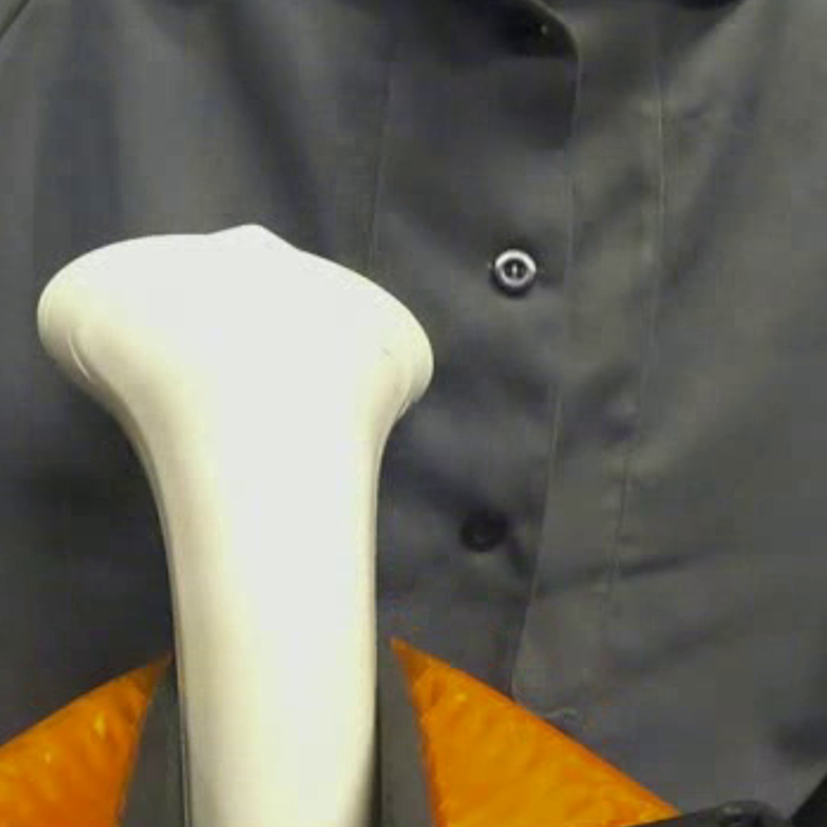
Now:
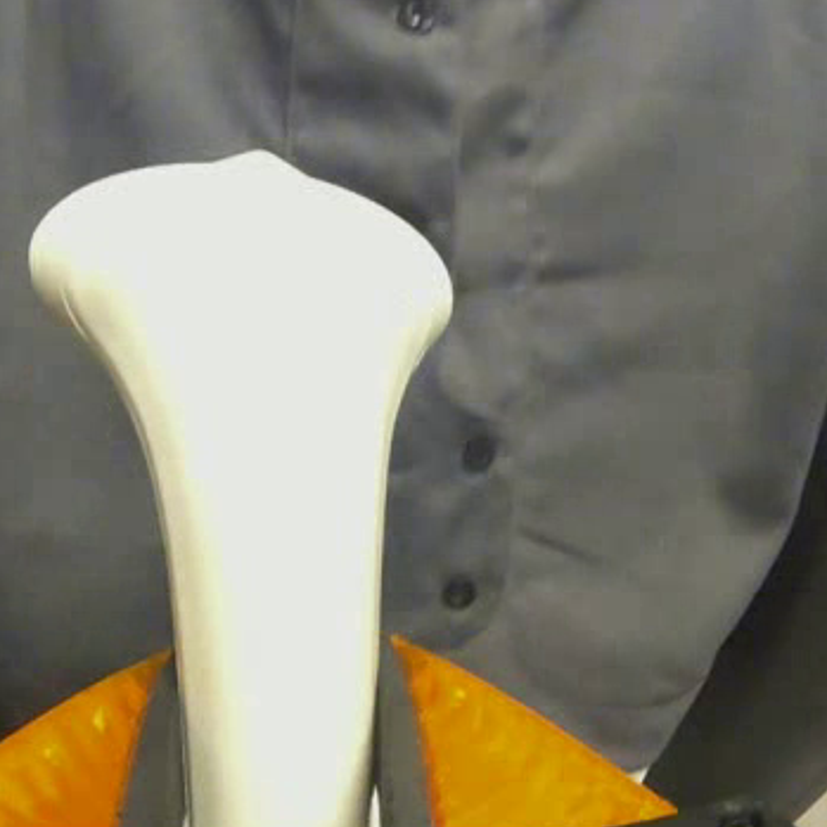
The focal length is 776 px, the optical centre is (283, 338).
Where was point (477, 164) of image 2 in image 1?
[573, 456]
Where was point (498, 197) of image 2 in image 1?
[591, 495]
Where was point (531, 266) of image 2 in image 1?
[617, 565]
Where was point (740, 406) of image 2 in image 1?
[808, 683]
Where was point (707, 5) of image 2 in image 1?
out of view
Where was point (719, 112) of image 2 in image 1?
out of view
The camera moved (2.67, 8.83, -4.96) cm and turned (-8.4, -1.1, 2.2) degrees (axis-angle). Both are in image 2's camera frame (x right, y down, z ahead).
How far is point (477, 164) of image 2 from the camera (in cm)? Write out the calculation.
Same point in image 1: (573, 456)
Lens distortion: too large to triangulate
Depth ≈ 31.3 cm
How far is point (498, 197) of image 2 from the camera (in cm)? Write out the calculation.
Same point in image 1: (591, 495)
Lens distortion: too large to triangulate
Depth ≈ 31.5 cm
